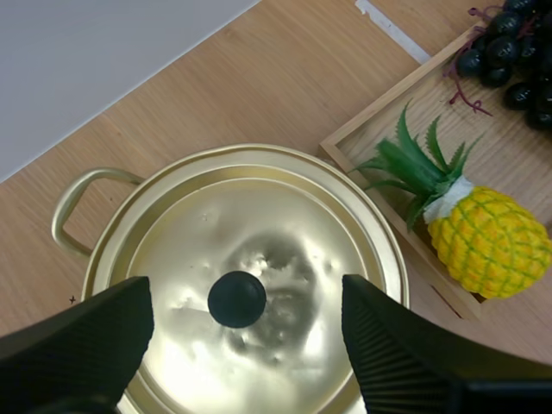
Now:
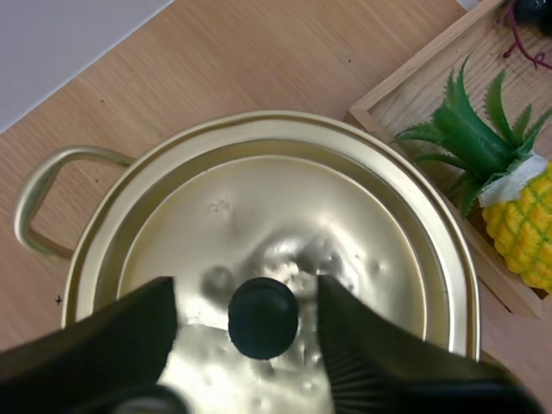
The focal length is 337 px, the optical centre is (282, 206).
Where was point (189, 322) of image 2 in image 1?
[179, 306]
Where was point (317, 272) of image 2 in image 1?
[282, 268]
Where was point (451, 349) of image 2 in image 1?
hidden
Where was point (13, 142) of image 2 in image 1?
[44, 166]
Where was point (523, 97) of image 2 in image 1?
[468, 135]
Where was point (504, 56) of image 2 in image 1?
[451, 102]
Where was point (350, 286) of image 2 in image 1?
[310, 280]
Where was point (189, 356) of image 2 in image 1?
[177, 334]
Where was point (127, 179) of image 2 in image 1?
[136, 195]
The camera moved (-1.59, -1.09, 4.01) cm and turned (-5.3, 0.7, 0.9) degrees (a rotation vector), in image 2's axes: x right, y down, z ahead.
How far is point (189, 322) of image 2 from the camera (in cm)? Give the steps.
In image 1: (179, 306)
Lens distortion: small
With the camera's turn undone = (179, 306) rotated by (5.3, -0.7, -0.9) degrees = (178, 275)
Disparity in y = 275 - 322 = -47 px
Pixels from centre = 275 - 206 = 69 px
Depth = (focal length · move down - pixels from centre · move ahead) / disparity = (337 · (-1.09) - 69 · 4.01) / (-47) = (-367.33 - 276.69) / (-47) = -644.02 / (-47) = 13.7 cm
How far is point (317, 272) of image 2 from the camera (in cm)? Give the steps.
In image 1: (282, 268)
Lens distortion: small
With the camera's turn undone = (282, 268) rotated by (5.3, -0.7, -0.9) degrees = (279, 236)
Disparity in x = 279 - 317 = -38 px
Pixels from centre = 279 - 282 = -3 px
Depth = (focal length · move right - pixels from centre · move ahead) / disparity = (337 · (-1.59) - (-3) · 4.01) / (-38) = (-535.83 - (-12.03)) / (-38) = -523.8 / (-38) = 13.8 cm
